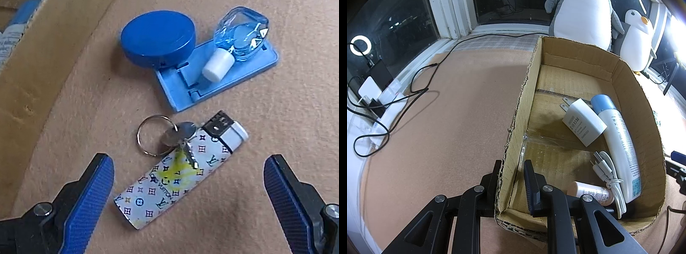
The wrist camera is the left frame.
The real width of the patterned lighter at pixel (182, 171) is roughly 2.3 cm.
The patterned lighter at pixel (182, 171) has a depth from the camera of 13.2 cm.
